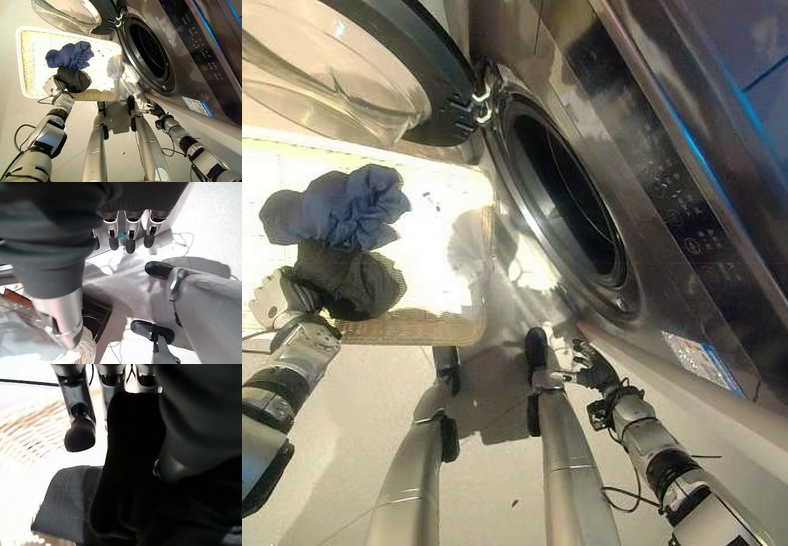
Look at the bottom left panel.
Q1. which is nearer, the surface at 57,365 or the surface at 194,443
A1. the surface at 194,443

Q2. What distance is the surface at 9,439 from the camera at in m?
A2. 0.231 metres

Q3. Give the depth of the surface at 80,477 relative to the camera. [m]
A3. 0.192 metres

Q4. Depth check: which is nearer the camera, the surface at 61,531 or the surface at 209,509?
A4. the surface at 209,509

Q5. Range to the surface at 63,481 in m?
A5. 0.197 metres

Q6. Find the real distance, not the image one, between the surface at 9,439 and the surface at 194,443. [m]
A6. 0.228 metres

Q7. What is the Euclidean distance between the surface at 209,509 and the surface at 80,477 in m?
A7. 0.129 metres

